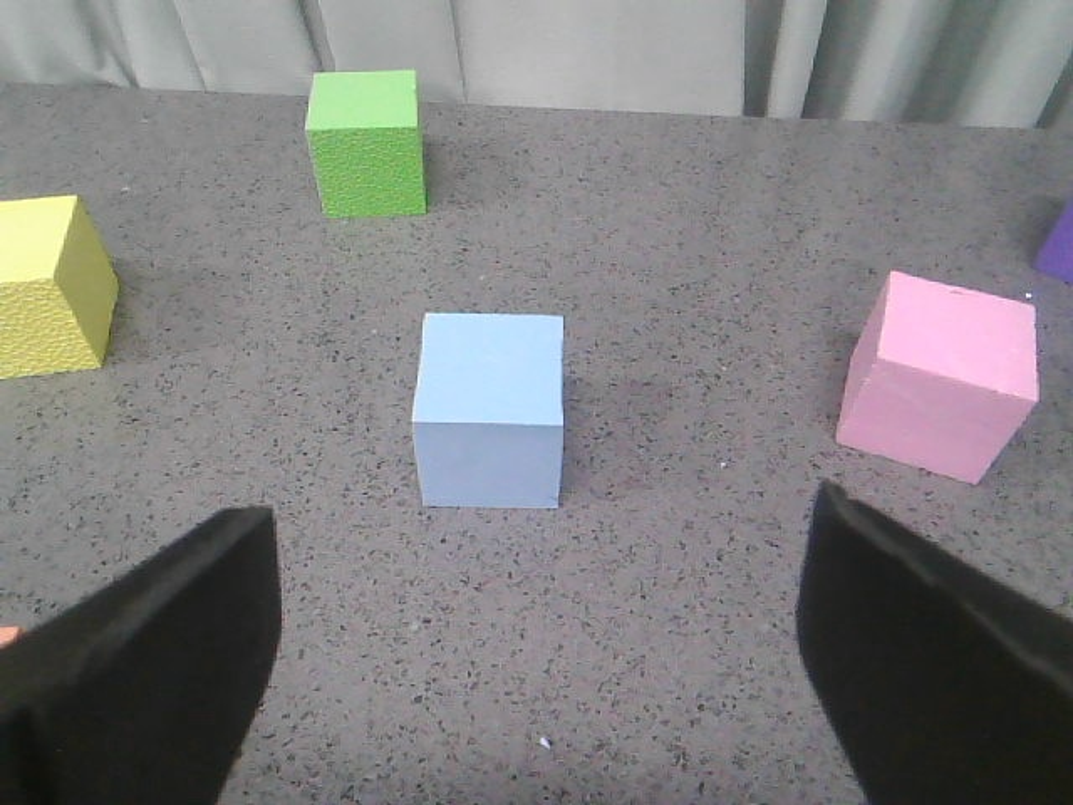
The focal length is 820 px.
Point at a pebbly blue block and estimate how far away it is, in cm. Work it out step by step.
Pixel: (490, 376)
Endpoints: (487, 314), (487, 505)
Apparent size = 505 - 314 = 191 px
Real size ≈ 8.3 cm
Depth = focal length × real size / apparent size = 820 × 8.3 / 191 = 35.6 cm
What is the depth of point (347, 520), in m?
0.356
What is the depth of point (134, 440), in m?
0.384
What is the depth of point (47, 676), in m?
0.064
